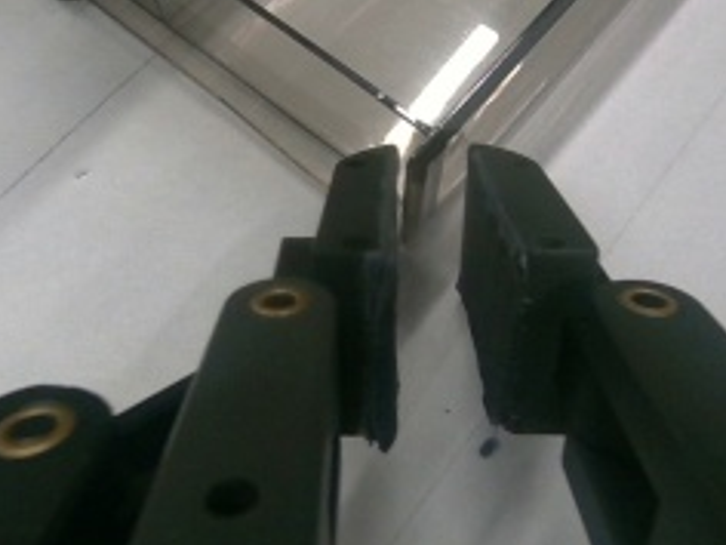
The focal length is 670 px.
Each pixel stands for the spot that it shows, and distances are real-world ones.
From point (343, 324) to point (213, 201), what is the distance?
0.052m

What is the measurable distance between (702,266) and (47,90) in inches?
4.97

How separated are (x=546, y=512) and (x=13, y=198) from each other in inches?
4.22

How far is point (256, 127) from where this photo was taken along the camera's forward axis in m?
0.126

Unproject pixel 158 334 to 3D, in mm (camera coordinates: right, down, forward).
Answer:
(-34, 10, 113)

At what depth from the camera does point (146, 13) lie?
13.6 centimetres

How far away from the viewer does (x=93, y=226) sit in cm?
12.1

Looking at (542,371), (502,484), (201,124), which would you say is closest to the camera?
(542,371)

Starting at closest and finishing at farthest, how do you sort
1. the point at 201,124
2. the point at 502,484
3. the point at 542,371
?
the point at 542,371, the point at 502,484, the point at 201,124

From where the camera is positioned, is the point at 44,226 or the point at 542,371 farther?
the point at 44,226

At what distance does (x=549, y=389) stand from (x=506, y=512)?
0.028 meters

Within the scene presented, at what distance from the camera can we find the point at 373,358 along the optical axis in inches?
3.14

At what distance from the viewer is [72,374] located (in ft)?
0.366

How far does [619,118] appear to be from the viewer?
0.401ft

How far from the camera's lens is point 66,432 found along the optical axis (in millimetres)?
60

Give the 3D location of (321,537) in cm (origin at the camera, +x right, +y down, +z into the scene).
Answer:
(-0.3, 1.9, 4.8)

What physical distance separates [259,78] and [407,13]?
3.2cm

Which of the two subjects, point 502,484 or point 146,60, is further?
point 146,60

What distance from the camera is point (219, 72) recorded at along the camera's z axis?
13.0 cm

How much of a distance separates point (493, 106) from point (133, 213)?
0.227ft

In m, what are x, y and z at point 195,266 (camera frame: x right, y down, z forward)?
(-0.029, -0.001, 0.117)

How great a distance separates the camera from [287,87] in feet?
0.421

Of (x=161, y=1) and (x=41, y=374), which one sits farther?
(x=161, y=1)
